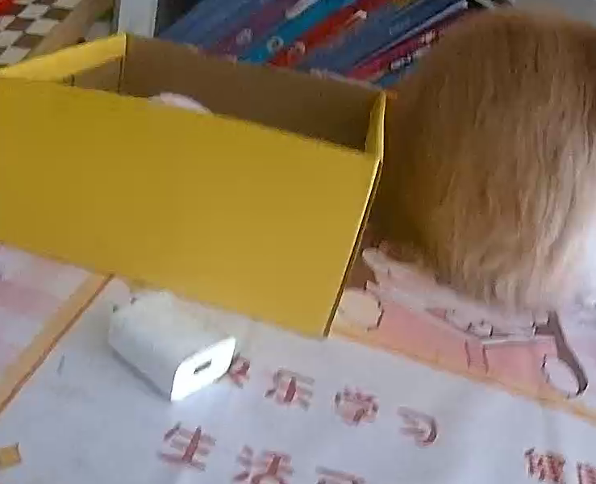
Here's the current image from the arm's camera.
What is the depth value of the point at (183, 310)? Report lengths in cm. 31 centimetres
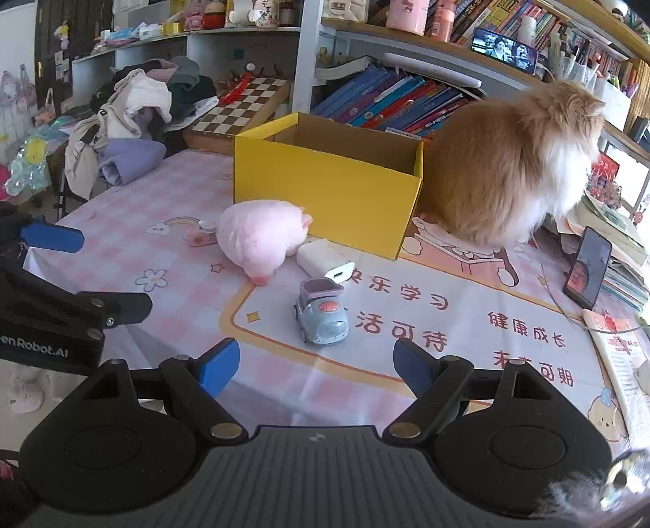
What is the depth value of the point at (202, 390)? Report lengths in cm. 7 centimetres
